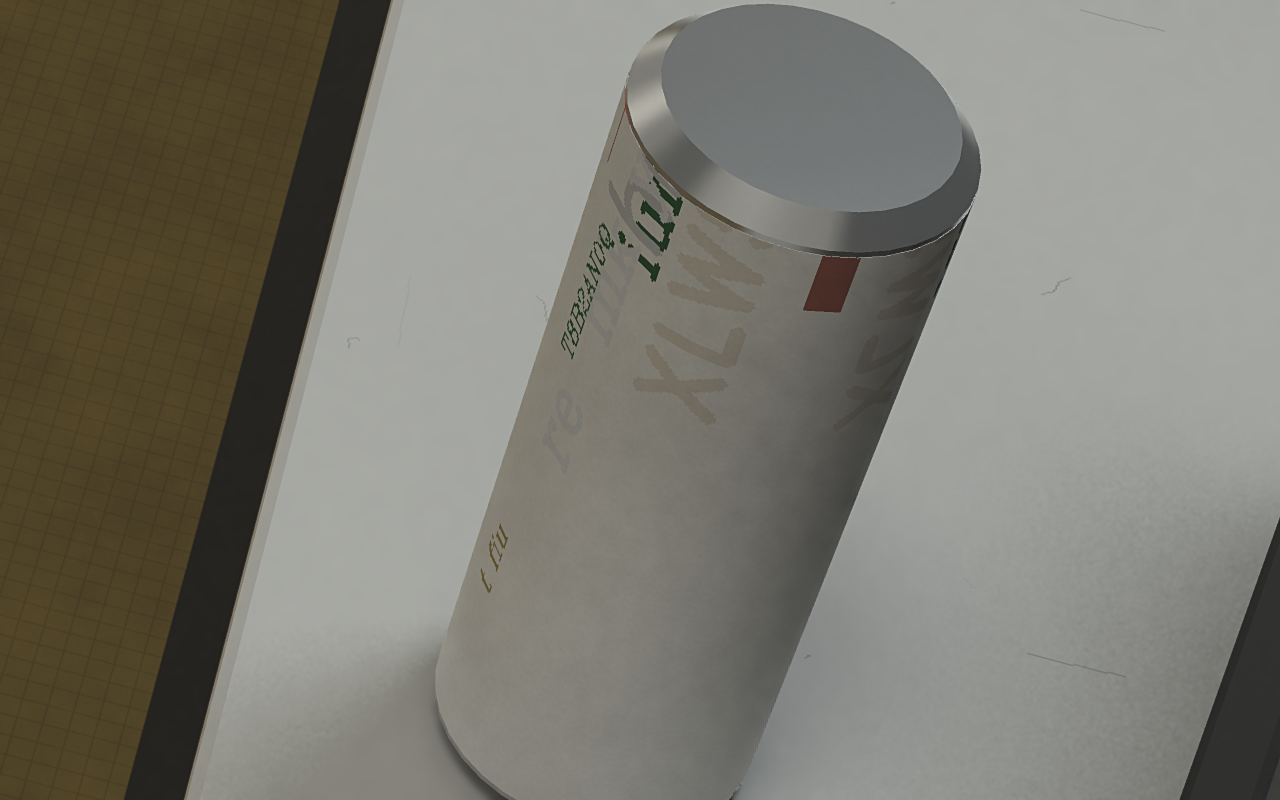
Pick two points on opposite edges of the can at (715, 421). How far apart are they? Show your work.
Actual size ≈ 5.2 cm
Edge pixels: (534, 362), (866, 470)
Size in pixels = √((866 − 534)² + (470 − 362)²) = 349 px
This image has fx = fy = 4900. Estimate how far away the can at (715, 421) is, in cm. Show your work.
Distance = focal length × actual size / size in pixels = 4900 × 5.2 / 349 = 73.0 cm
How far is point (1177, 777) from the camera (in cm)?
81.8
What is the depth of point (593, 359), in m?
0.717
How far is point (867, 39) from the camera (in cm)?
71.8
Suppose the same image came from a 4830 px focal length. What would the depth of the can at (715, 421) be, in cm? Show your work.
Distance = focal length × actual size / size in pixels = 4830 × 5.2 / 349 = 72.0 cm
